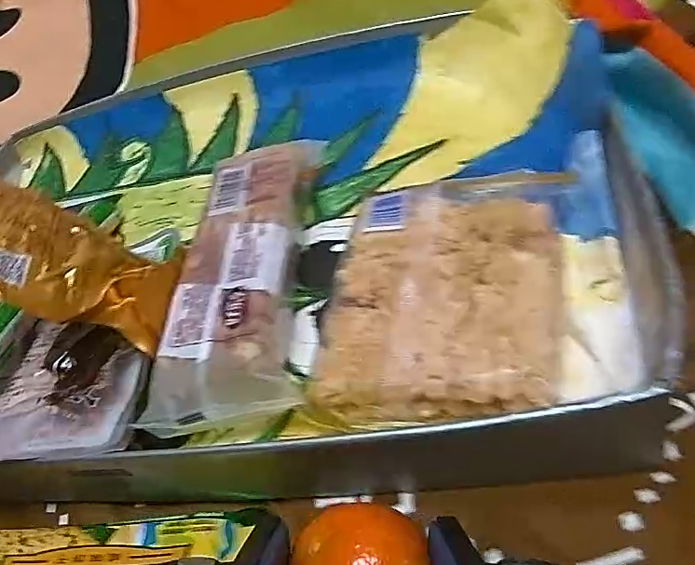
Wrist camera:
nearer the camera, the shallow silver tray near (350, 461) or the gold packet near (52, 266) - the shallow silver tray
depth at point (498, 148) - 302 mm
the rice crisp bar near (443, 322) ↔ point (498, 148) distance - 121 mm
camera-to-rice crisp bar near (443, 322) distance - 213 mm
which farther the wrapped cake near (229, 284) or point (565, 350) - the wrapped cake near (229, 284)
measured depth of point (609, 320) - 204 mm
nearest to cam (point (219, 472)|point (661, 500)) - point (661, 500)
